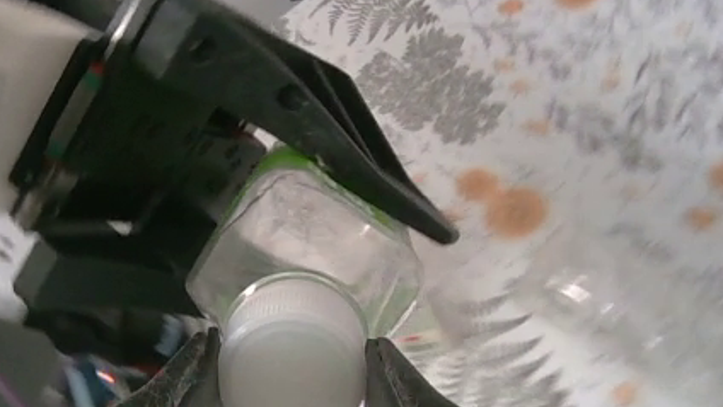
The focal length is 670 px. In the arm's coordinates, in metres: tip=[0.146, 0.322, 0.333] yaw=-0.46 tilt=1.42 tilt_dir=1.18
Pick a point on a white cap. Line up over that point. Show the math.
White cap: pixel (292, 360)
Spot straight below the gripper: (295, 347)
Error right in the image ~ 0.003 m
Error up in the image ~ -0.006 m
Image right, in the arm's axes = (cos(yaw), sin(yaw)) = (cos(-0.46), sin(-0.46)) = (0.896, -0.444)
Image up, in the arm's axes = (-sin(yaw), cos(yaw)) = (0.444, 0.896)
Move = error right * image right + error up * image up = 0.003 * (0.896, -0.444) + (-0.006) * (0.444, 0.896) = (0.000, -0.007) m
Goal = tip + move = (0.146, 0.322) + (0.000, -0.007) = (0.146, 0.315) m
Length of the move = sqrt(0.000**2 + (-0.007)**2) = 0.007 m
Lined up already (within 0.02 m)? 0.007 < 0.02, so yes
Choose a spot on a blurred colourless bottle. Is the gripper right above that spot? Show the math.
Blurred colourless bottle: pixel (643, 317)
Spot straight below the gripper: (295, 347)
Error right in the image ~ 0.103 m
Error up in the image ~ 0.132 m
Image right, in the arm's axes = (cos(yaw), sin(yaw)) = (cos(-0.46), sin(-0.46)) = (0.896, -0.444)
Image up, in the arm's axes = (-sin(yaw), cos(yaw)) = (0.444, 0.896)
Move = error right * image right + error up * image up = 0.103 * (0.896, -0.444) + 0.132 * (0.444, 0.896) = (0.151, 0.073) m
Goal = tip + move = (0.146, 0.322) + (0.151, 0.073) = (0.297, 0.395) m
Length of the move = sqrt(0.151**2 + 0.073**2) = 0.168 m
Lined up (within 0.02 m)? 0.168 >= 0.02, so no
